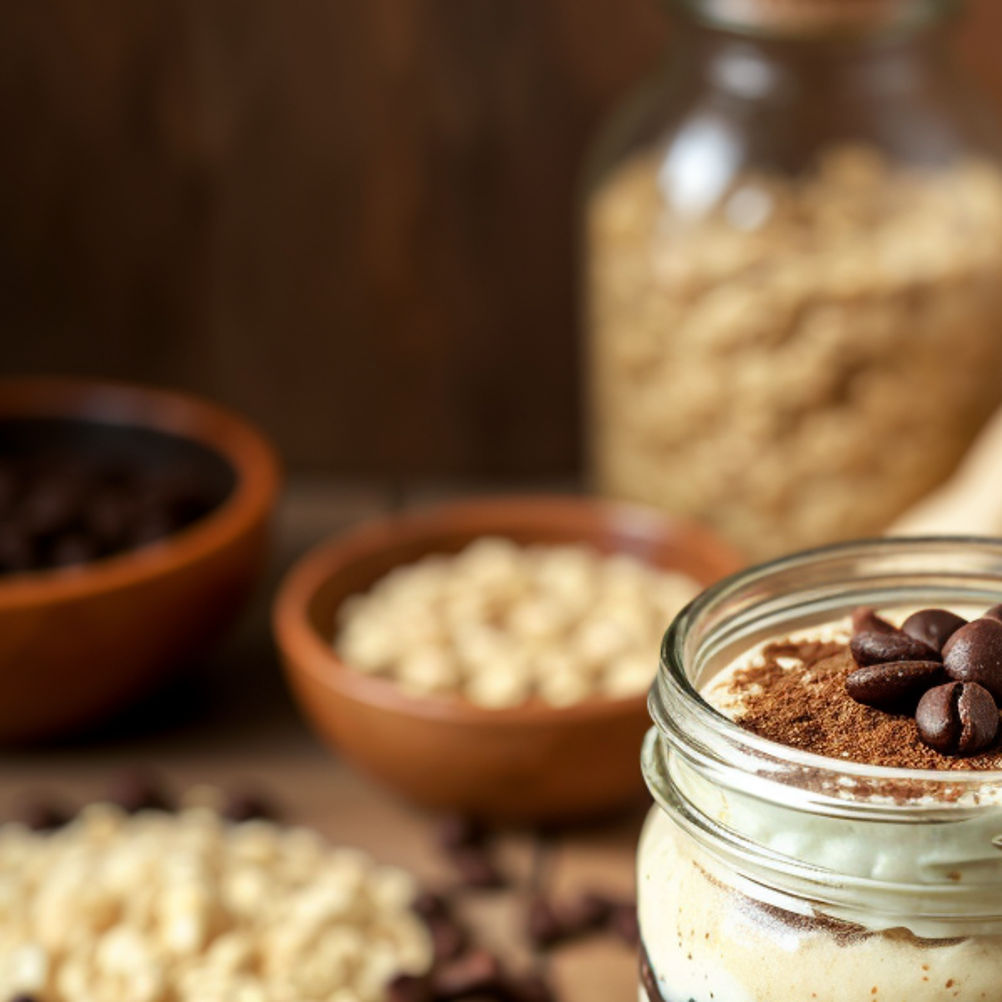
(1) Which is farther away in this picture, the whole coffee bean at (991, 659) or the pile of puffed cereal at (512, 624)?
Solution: pile of puffed cereal
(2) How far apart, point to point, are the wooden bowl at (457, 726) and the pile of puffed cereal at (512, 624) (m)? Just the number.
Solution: 0.048
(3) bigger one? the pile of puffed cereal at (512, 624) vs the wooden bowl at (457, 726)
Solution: wooden bowl
